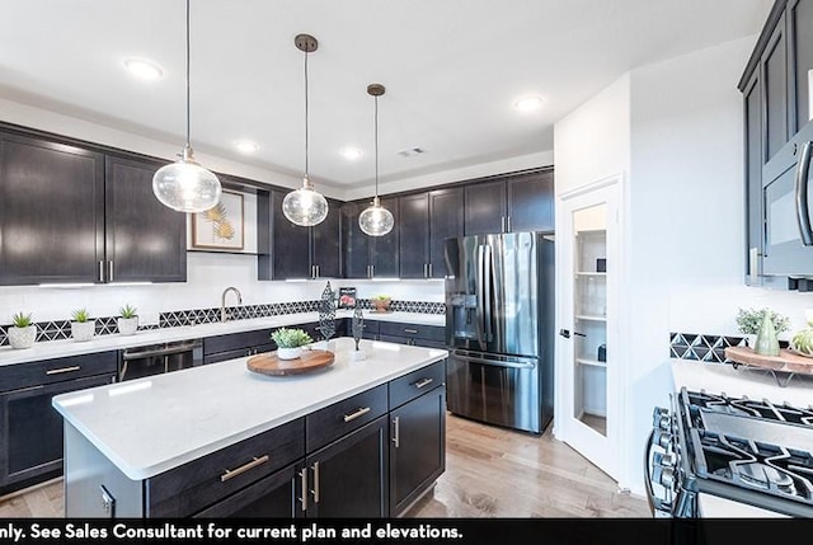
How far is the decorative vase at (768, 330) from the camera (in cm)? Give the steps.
Opposite edges: (770, 311), (763, 355)
Real size ≈ 22.8 cm
Apparent size = √((770 - 763)² + (355 - 311)²) = 45 px
Focal length ≈ 360 px
Distance from the camera = focal length · real size / apparent size = 360 · 22.8 / 45 = 182.4 cm
